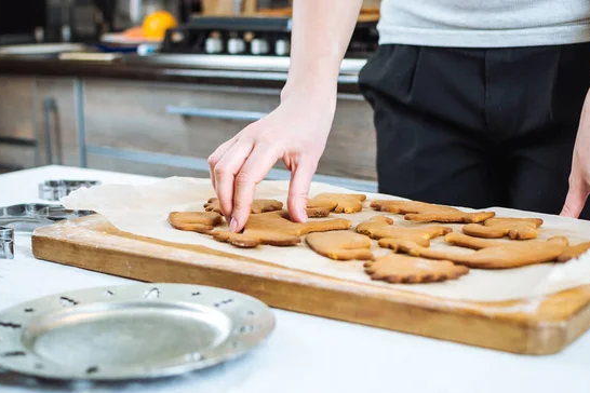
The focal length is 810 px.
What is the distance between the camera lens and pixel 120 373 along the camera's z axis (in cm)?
52

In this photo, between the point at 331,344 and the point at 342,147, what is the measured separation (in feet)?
4.71

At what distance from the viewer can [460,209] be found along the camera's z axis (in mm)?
1013

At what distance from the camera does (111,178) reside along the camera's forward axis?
51.3 inches

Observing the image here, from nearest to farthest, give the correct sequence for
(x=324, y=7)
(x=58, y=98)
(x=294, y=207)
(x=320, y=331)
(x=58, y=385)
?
(x=58, y=385) → (x=320, y=331) → (x=294, y=207) → (x=324, y=7) → (x=58, y=98)

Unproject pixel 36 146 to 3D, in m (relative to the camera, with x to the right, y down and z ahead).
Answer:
(-0.88, -0.17, 2.74)

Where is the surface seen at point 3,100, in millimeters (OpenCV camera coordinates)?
(-1002, -329, 2775)

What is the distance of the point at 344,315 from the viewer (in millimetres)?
690

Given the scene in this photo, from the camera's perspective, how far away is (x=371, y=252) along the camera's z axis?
0.79m

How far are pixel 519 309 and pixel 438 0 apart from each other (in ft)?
2.29

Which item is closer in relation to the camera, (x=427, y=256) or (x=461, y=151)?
(x=427, y=256)

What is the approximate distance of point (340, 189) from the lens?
1.14 m

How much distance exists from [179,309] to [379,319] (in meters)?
0.17

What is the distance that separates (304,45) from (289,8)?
5.16ft

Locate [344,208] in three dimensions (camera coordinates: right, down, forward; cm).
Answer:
(6, 2, 101)

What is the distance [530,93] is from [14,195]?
77 cm

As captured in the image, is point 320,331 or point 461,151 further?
point 461,151

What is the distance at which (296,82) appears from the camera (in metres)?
1.08

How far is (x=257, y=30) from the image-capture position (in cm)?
231

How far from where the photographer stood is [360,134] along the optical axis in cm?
201

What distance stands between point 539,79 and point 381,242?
1.63 ft

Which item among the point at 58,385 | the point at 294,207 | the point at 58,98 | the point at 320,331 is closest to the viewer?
the point at 58,385

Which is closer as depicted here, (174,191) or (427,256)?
(427,256)
